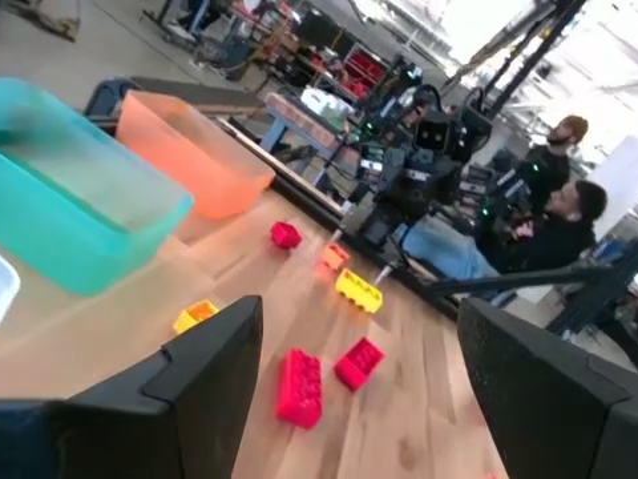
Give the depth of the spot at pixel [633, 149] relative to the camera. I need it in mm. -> roughly 3951 millimeters
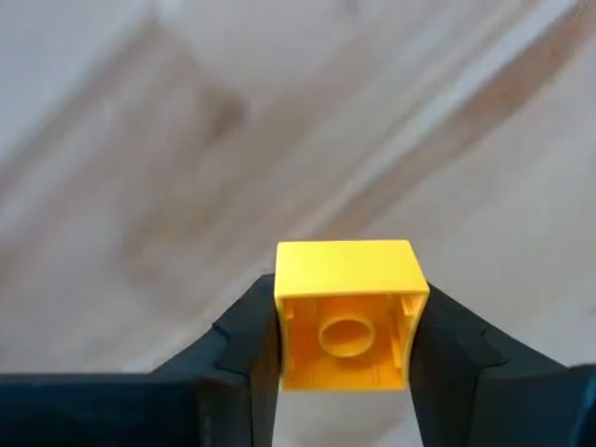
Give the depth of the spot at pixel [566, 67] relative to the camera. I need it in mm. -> roughly 135 millimeters
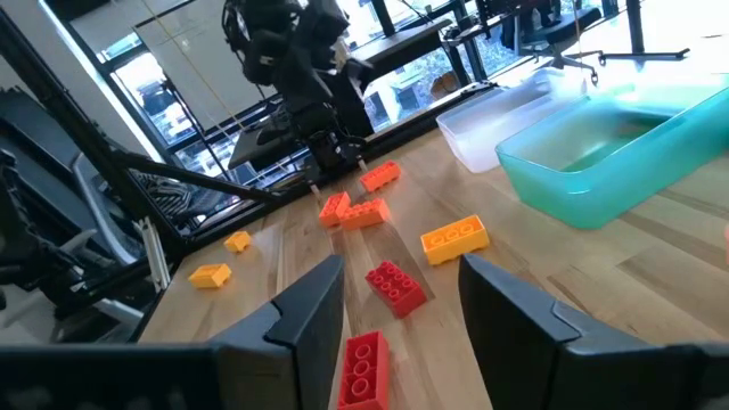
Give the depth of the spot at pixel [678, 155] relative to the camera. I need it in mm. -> roughly 324 millimeters
